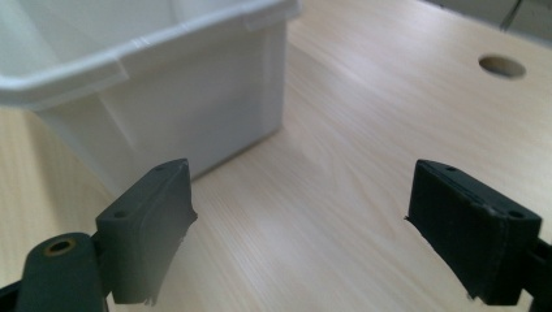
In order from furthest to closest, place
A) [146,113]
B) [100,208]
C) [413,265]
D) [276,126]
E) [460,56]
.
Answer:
[460,56]
[276,126]
[100,208]
[413,265]
[146,113]

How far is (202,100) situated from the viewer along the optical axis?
192 millimetres

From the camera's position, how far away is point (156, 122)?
17.9 cm

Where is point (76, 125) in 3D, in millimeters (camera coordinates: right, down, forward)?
(-105, -16, 148)

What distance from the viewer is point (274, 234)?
8.30 inches

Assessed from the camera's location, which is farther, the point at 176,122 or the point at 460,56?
the point at 460,56

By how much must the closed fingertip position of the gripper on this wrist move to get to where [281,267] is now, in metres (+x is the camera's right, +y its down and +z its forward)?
(-0.004, 0.071, 0.084)

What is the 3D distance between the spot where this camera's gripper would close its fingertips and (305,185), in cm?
12.7

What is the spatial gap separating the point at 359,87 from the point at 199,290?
253 mm

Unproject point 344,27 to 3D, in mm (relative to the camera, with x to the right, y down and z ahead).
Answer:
(97, -181, 399)

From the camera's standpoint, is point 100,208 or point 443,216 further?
point 100,208

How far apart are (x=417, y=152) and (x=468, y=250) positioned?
19.9 centimetres

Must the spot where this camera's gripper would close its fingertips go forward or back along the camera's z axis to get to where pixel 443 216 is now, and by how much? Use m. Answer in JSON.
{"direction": "back", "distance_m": 0.031}

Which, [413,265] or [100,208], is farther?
[100,208]

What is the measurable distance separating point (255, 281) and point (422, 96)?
0.252 m

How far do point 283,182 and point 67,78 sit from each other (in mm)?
161

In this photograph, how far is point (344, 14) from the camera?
1.394ft

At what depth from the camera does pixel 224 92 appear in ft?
0.655

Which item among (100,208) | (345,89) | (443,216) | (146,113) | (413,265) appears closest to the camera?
(443,216)

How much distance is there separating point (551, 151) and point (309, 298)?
0.833 feet

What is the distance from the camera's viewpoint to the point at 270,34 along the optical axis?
0.619 feet

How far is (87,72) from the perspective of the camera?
131mm

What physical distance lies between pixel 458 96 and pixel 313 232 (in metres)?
0.225

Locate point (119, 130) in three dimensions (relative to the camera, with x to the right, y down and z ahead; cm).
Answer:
(-9.1, -1.5, 16.5)

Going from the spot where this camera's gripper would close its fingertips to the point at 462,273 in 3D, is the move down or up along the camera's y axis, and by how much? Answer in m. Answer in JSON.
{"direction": "down", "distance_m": 0.025}

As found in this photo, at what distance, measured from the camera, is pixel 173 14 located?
1.138 ft

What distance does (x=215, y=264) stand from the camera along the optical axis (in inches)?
7.81
